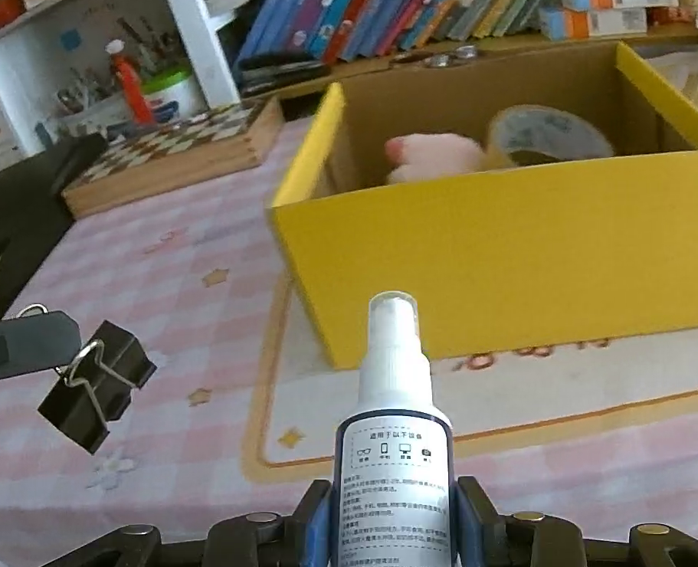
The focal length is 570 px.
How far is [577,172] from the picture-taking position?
246mm

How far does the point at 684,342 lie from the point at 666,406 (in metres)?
0.05

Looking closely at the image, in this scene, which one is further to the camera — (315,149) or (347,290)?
(315,149)

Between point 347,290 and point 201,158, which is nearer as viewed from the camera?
point 347,290

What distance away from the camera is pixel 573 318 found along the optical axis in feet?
0.99

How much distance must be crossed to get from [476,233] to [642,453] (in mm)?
137

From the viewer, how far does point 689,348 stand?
0.930 feet

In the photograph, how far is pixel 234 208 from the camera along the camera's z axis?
1.922ft

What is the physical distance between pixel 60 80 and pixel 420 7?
707 mm

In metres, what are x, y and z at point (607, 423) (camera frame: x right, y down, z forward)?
(0.132, 0.069, 0.264)

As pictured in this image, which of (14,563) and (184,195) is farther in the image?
(184,195)

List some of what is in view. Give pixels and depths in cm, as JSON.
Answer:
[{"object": "black binder clip", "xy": [99, 385], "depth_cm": 17.9}, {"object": "tape roll", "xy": [547, 136], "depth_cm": 36.0}, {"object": "wooden chessboard", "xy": [179, 155], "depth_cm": 65.6}, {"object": "pink plush", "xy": [432, 155], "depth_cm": 38.9}, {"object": "white spray bottle", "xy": [394, 499], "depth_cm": 11.5}, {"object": "open yellow box", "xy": [509, 262], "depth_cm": 28.3}]

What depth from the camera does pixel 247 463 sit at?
30.9 cm

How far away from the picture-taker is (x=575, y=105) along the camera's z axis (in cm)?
42.3

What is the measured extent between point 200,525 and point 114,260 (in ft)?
1.19

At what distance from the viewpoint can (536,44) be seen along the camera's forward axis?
2.285ft

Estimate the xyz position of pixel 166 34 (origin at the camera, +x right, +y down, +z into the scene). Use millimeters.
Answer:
(-329, -451, 922)

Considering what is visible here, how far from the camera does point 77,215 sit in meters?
0.72
